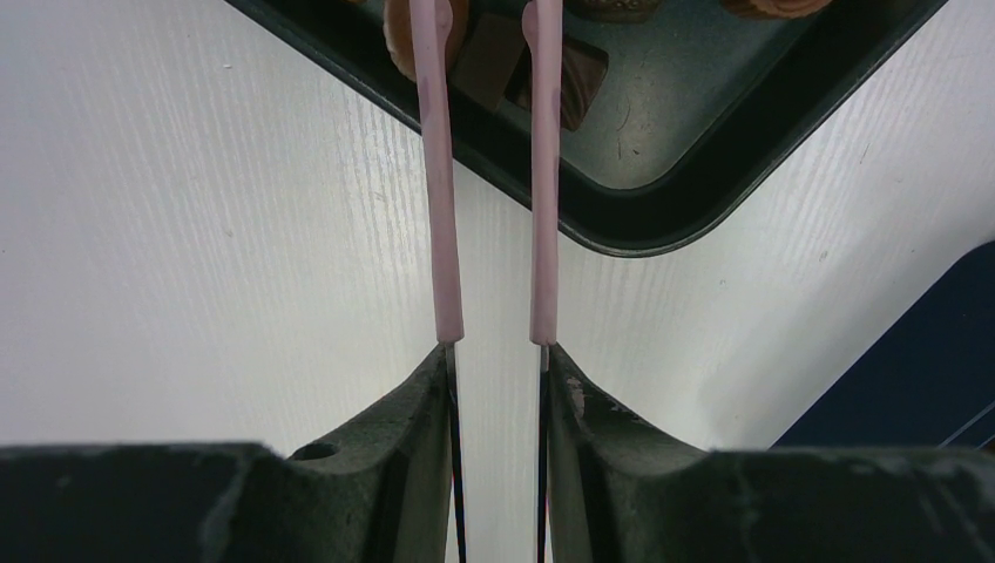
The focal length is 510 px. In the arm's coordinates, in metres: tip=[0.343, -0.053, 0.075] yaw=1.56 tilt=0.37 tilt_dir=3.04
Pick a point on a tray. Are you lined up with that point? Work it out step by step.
Tray: at (723, 85)
Spot straight below the gripper: (493, 251)
Offset right in the picture ≈ 0.080 m
Offset up in the picture ≈ 0.064 m
Picture right, in the arm's axes = (cos(yaw), sin(yaw)) = (cos(1.56), sin(1.56)) = (0.011, 1.000)
Picture up, in the arm's axes = (-sin(yaw), cos(yaw)) = (-1.000, 0.011)
Move = offset right * picture right + offset up * picture up = 0.080 * (0.011, 1.000) + 0.064 * (-1.000, 0.011) = (-0.063, 0.081) m
Target = tip + move = (0.343, -0.053) + (-0.063, 0.081) = (0.280, 0.028) m
Length of the move = sqrt((-0.063)^2 + 0.081^2) = 0.103 m
Lined up (within 0.02 m)? 0.103 >= 0.02, so no
